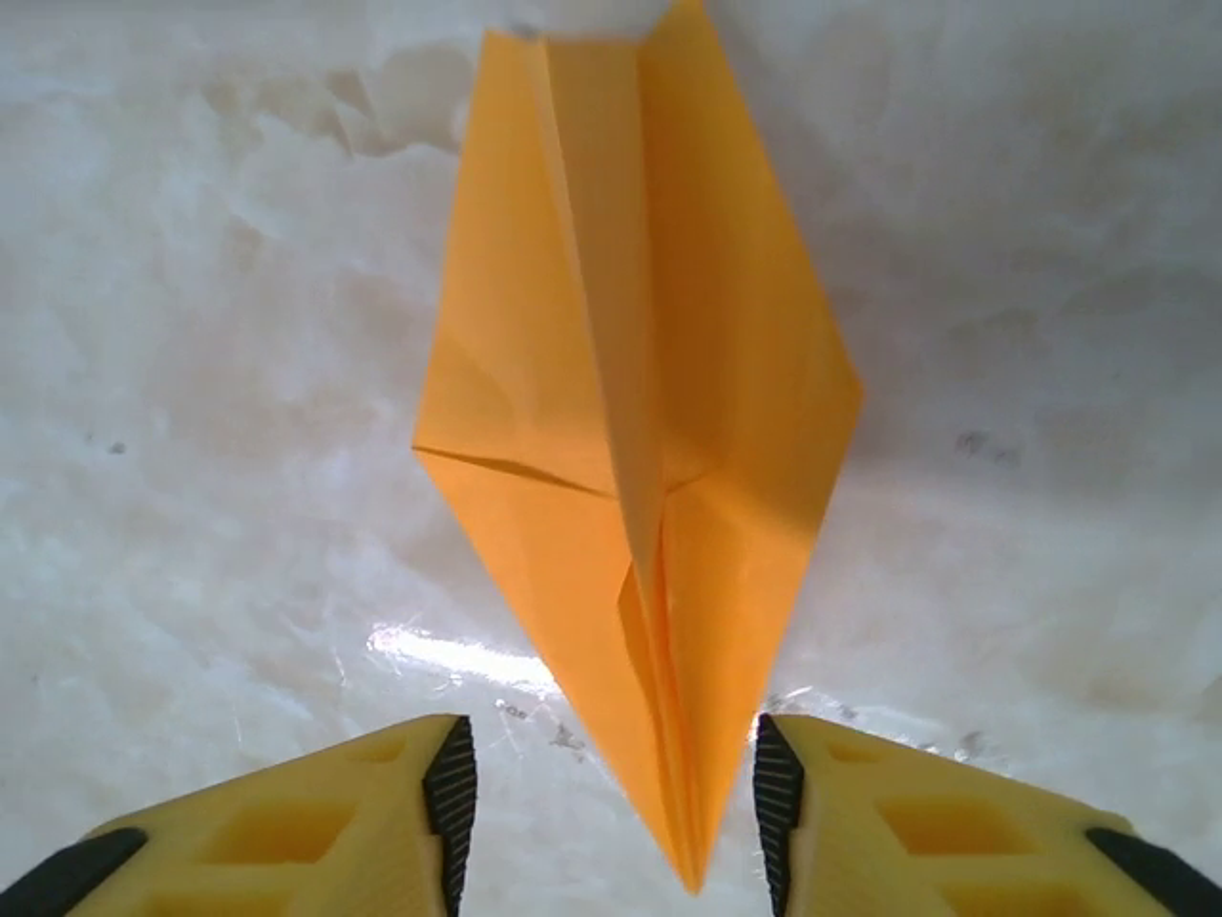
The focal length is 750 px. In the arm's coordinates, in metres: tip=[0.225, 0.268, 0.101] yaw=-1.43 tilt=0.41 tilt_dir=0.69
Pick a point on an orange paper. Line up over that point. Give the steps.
Orange paper: pixel (642, 396)
Spot straight below the gripper: (695, 577)
Error right in the image ~ -0.009 m
Error up in the image ~ 0.044 m
Image right, in the arm's axes = (cos(yaw), sin(yaw)) = (cos(-1.43), sin(-1.43)) = (0.140, -0.990)
Image up, in the arm's axes = (-sin(yaw), cos(yaw)) = (0.990, 0.140)
Move = error right * image right + error up * image up = -0.009 * (0.140, -0.990) + 0.044 * (0.990, 0.140) = (0.042, 0.015) m
New position = tip + move = (0.225, 0.268) + (0.042, 0.015) = (0.267, 0.283) m
Length of the move = sqrt(0.042**2 + 0.015**2) = 0.045 m
Lined up before the move (within 0.02 m)? 0.045 >= 0.02, so no
